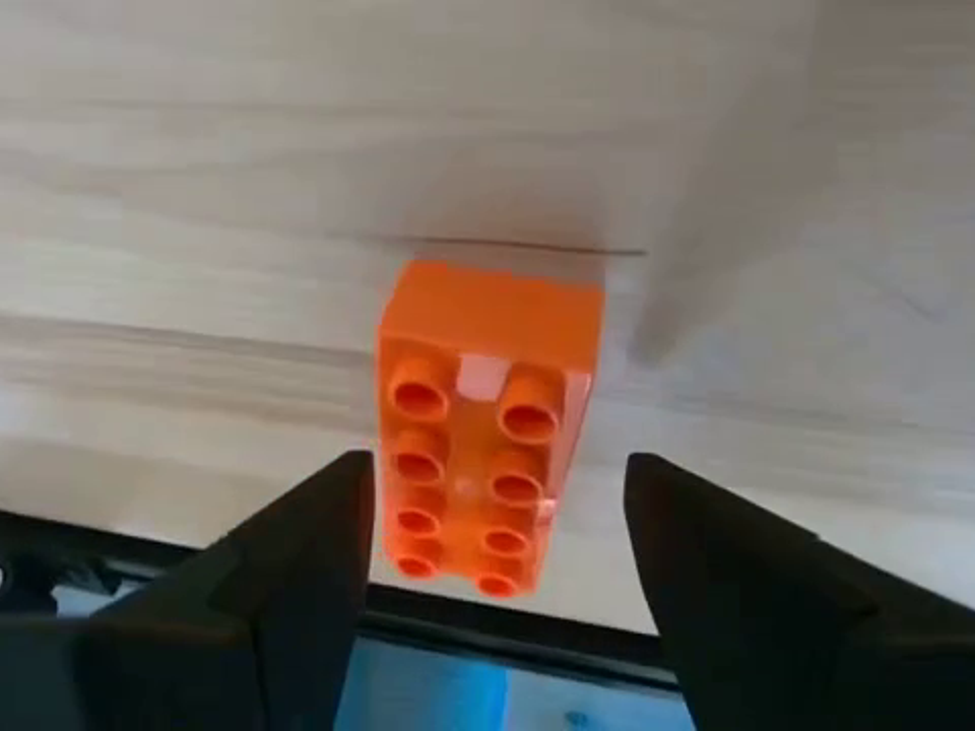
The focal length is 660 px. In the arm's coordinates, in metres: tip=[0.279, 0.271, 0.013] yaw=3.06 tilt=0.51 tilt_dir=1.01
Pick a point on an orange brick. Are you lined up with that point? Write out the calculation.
Orange brick: pixel (488, 425)
Going straight down, the gripper lands at: (508, 471)
Offset right in the picture ≈ -0.004 m
Offset up in the picture ≈ 0.014 m
Picture right, in the arm's axes = (cos(yaw), sin(yaw)) = (cos(3.06), sin(3.06)) = (-0.997, 0.082)
Picture up, in the arm's axes = (-sin(yaw), cos(yaw)) = (-0.082, -0.997)
Move = offset right · picture right + offset up · picture up = -0.004 · (-0.997, 0.082) + 0.014 · (-0.082, -0.997) = (0.003, -0.014) m
New position = tip + move = (0.279, 0.271) + (0.003, -0.014) = (0.282, 0.257) m
Length of the move = √(0.003² + (-0.014)²) = 0.014 m
Lined up (within 0.02 m)? 0.014 < 0.02, so yes
